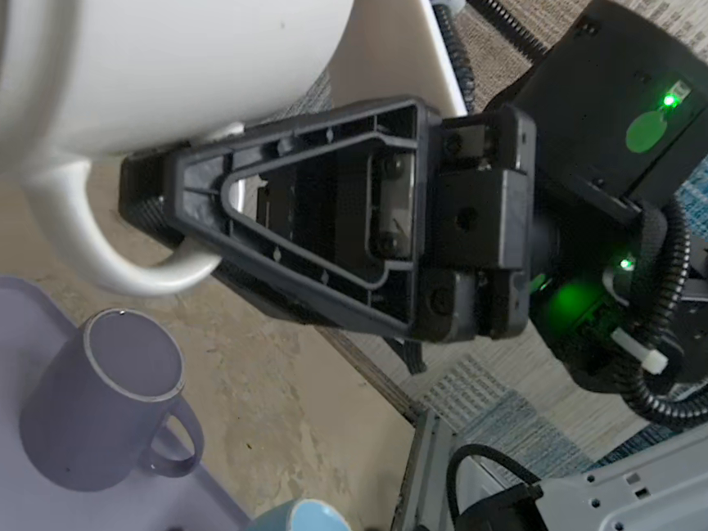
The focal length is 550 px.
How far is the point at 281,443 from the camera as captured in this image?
0.53 m

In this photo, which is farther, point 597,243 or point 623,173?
point 597,243

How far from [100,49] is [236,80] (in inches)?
1.34

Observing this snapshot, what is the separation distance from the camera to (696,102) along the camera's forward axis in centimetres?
21.8

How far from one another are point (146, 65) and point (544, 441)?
2.492 feet

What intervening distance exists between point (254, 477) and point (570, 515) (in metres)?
0.24

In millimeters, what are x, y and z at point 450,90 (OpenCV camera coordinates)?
(31, -56, 190)

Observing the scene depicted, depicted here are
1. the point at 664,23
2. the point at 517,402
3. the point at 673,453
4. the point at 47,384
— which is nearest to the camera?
the point at 47,384

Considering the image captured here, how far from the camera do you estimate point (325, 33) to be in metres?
0.12

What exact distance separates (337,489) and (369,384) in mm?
188

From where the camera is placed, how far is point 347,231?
0.543 ft

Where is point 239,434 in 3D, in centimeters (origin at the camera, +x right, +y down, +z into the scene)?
(-10.8, 14.3, 49.5)

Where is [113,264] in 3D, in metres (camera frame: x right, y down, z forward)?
(-0.050, 0.000, 0.107)

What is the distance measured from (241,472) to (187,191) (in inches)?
15.54

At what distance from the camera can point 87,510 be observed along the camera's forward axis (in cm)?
34.7

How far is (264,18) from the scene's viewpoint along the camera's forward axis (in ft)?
0.34

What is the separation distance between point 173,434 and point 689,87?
1.261ft

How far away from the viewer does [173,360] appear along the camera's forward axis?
0.37 m

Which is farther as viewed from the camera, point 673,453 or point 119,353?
point 673,453

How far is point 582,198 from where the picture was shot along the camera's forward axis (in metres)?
0.23

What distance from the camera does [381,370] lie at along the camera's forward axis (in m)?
0.78

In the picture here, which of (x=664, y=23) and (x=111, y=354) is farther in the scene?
(x=664, y=23)

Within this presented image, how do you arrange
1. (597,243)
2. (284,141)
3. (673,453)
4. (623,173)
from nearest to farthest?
(284,141) → (623,173) → (597,243) → (673,453)
